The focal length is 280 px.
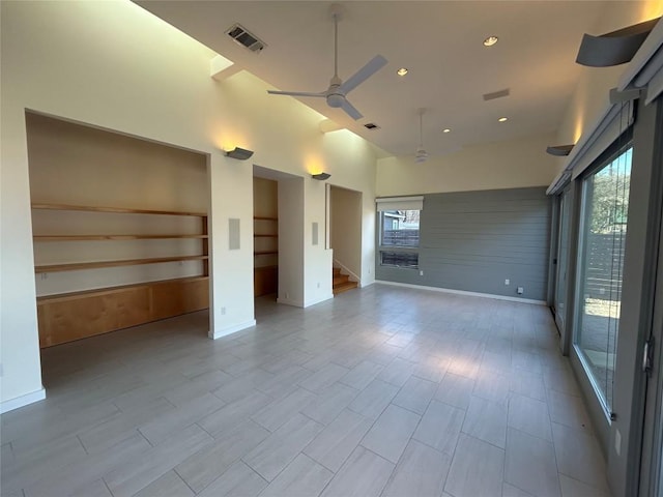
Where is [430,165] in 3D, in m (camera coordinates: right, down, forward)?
(2.60, -2.20, 7.29)

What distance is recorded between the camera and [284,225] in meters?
5.89

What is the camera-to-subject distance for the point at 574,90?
12.6 ft

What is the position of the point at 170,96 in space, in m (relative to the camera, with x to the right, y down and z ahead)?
(-1.99, -1.87, 3.42)

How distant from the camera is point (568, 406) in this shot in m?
2.57

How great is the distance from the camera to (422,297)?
22.0ft

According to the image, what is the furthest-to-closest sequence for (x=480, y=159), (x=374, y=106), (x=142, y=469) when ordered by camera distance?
(x=480, y=159)
(x=374, y=106)
(x=142, y=469)

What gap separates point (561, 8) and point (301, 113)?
3.99 metres

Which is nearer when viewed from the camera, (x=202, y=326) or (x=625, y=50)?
(x=625, y=50)

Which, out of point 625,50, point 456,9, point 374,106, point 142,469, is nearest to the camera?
point 625,50

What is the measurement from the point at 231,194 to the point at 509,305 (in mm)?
6008

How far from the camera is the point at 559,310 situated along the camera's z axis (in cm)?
482

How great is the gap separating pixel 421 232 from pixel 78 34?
7.06m

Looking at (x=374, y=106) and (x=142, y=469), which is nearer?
(x=142, y=469)

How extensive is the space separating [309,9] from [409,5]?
87 centimetres

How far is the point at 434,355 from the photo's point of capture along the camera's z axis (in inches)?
142

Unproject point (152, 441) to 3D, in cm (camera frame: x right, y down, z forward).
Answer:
(-134, 145, 208)

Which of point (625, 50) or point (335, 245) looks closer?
point (625, 50)

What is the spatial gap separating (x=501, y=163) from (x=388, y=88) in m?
4.14

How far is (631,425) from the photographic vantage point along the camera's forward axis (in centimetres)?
150

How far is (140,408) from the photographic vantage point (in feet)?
8.07

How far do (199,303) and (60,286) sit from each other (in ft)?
6.69

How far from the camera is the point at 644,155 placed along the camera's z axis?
1.53m
